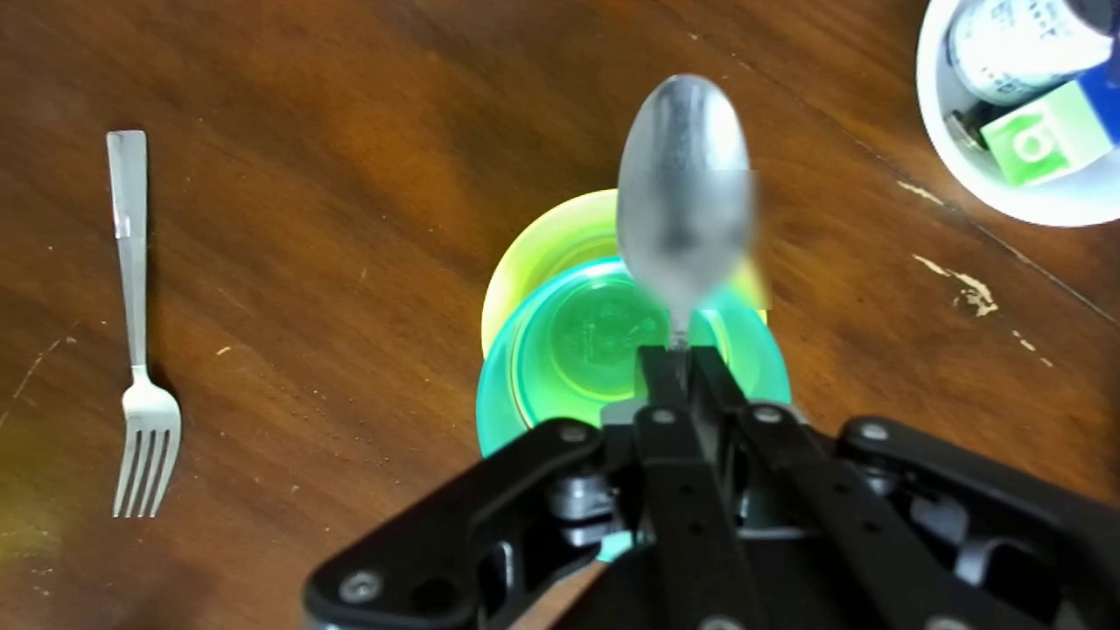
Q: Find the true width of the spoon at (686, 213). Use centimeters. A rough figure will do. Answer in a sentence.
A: Measured across, the spoon at (686, 213) comes to 3 cm.
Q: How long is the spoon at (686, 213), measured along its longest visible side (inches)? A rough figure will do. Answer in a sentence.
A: The overall length of the spoon at (686, 213) works out to 3 in.
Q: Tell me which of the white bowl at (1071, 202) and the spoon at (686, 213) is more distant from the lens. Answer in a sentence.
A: Measured from the camera, the farther of the white bowl at (1071, 202) and the spoon at (686, 213) is the white bowl.
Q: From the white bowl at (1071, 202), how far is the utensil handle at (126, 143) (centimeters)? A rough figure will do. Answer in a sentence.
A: The segment joining the white bowl at (1071, 202) and the utensil handle at (126, 143) has a length of 43 cm.
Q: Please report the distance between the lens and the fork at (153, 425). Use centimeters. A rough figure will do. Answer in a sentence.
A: The depth of the fork at (153, 425) is 32 cm.
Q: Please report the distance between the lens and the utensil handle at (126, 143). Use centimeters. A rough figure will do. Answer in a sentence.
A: Looking through the camera, the utensil handle at (126, 143) is about 31 cm away.
